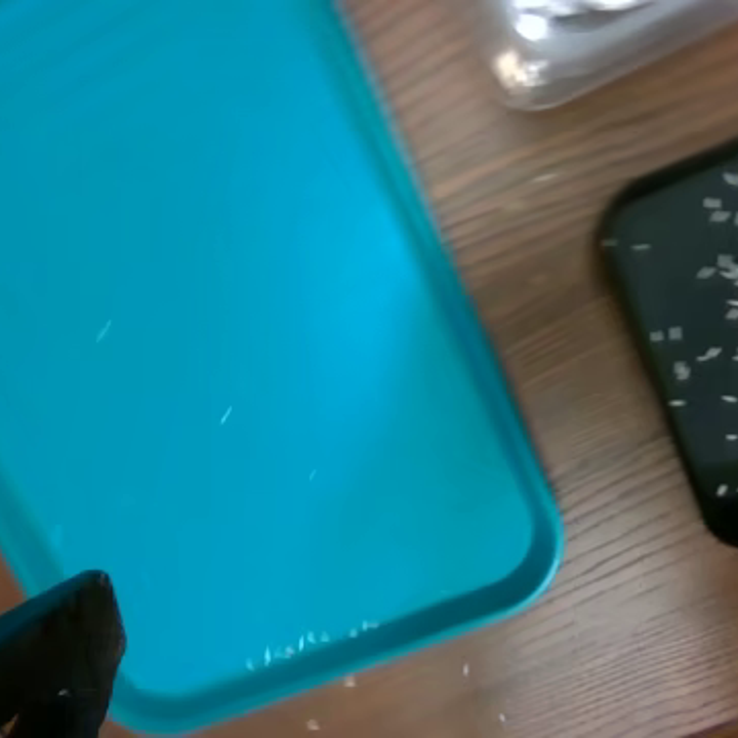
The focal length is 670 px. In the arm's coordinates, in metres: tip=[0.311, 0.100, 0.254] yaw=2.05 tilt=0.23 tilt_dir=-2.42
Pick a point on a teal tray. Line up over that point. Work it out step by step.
Teal tray: at (101, 191)
Going straight down, the gripper lands at: (465, 333)
Error right in the picture ≈ -0.194 m
Error up in the picture ≈ 0.071 m
Picture right, in the arm's axes = (cos(yaw), sin(yaw)) = (cos(2.05), sin(2.05)) = (-0.461, 0.887)
Picture up, in the arm's axes = (-sin(yaw), cos(yaw)) = (-0.887, -0.461)
Move = error right * picture right + error up * picture up = -0.194 * (-0.461, 0.887) + 0.071 * (-0.887, -0.461) = (0.026, -0.205) m
Goal = tip + move = (0.311, 0.100) + (0.026, -0.205) = (0.337, -0.105) m
Distance to move = sqrt(0.026^2 + (-0.205)^2) = 0.207 m
Already lined up (within 0.02 m)? 0.207 >= 0.02, so no
